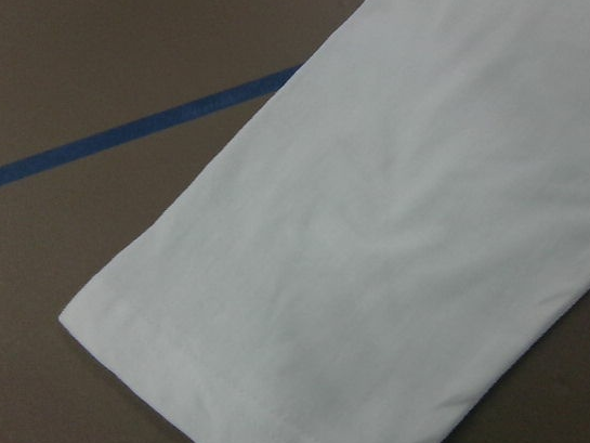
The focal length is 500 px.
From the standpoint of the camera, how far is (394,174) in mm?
202

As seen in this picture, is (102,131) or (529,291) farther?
(102,131)

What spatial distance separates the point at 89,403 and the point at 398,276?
11.8 cm

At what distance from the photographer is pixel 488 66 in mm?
219

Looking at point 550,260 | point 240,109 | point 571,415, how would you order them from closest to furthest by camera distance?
point 571,415
point 550,260
point 240,109

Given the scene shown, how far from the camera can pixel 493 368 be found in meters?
0.167

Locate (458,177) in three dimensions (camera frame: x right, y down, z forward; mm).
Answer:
(65, -18, 198)

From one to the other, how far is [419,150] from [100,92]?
148mm

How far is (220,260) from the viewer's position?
19.4 centimetres

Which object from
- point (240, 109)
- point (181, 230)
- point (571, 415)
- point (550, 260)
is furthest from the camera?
point (240, 109)

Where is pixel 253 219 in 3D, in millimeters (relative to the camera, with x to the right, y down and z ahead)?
(-16, -1, 200)

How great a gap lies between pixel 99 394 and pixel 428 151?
154mm

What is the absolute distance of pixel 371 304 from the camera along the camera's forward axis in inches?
7.12

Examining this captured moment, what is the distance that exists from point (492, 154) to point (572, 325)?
7.2 centimetres

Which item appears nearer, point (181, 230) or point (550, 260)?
point (550, 260)

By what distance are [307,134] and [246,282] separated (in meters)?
0.069

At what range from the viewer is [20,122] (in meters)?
0.233

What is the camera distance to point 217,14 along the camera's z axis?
0.818 feet

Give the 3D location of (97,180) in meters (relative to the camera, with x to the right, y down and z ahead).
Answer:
(-0.083, -0.017, 0.215)

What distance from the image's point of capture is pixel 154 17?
0.829 ft

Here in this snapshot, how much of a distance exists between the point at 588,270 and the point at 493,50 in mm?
106

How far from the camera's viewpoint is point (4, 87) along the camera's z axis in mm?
243

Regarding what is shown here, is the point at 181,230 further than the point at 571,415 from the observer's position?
Yes
